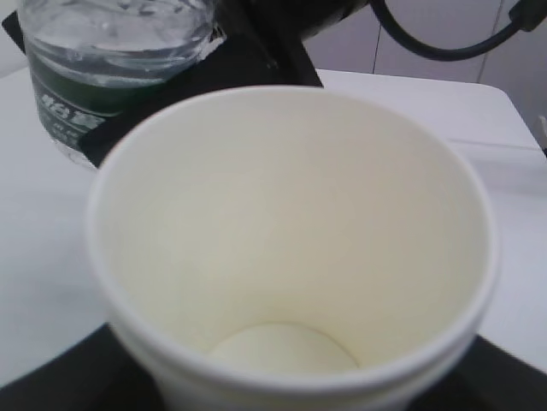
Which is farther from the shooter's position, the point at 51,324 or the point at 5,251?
the point at 5,251

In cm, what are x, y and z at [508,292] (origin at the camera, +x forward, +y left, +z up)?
(24.2, -13.4, -5.8)

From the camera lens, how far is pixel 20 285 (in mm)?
234

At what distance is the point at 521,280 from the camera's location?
0.25m

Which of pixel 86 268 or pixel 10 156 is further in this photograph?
pixel 10 156

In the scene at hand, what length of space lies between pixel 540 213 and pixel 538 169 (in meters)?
0.07

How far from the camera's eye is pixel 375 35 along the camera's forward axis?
1412 millimetres

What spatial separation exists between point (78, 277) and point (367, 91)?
0.39m

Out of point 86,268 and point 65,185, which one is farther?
point 65,185

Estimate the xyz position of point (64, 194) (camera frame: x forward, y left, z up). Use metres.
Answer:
(0.309, 0.153, -0.002)

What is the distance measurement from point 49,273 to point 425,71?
4.724 feet

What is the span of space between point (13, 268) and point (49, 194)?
0.254 ft

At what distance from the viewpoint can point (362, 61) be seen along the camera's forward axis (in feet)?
4.82

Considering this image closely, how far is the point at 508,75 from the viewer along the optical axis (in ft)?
4.68

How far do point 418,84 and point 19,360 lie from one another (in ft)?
1.62

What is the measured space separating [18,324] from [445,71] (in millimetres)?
1494

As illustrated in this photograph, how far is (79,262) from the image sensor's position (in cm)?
25.2

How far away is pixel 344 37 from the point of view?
1.44 meters

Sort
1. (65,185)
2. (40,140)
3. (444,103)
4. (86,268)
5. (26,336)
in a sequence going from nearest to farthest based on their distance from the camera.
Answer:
(26,336), (86,268), (65,185), (40,140), (444,103)

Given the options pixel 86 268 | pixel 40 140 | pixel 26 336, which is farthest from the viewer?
pixel 40 140

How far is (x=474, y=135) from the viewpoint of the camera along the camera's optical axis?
410mm

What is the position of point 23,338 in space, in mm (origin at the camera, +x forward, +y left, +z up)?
(206, 121, -71)

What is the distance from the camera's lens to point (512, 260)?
26.5cm
